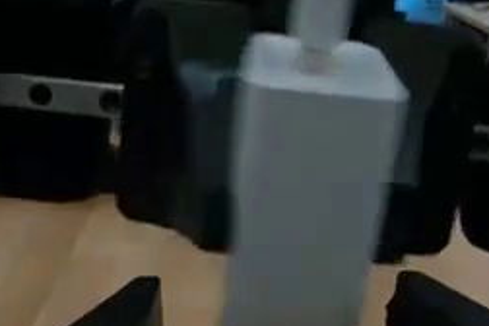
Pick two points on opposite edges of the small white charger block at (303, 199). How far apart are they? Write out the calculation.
Actual size ≈ 2.4 cm
Edges: (234, 193), (384, 208)
Size in the image = √((384 - 234)² + (208 - 193)²) = 151 px
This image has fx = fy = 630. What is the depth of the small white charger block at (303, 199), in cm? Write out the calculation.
Depth = focal length · actual size / size in the image = 630 · 2.4 / 151 = 10.0 cm
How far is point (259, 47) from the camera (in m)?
0.110
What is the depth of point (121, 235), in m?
0.527
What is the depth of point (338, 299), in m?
0.099
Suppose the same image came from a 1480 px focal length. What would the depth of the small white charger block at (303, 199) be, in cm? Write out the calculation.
Depth = focal length · actual size / size in the image = 1480 · 2.4 / 151 = 23.5 cm
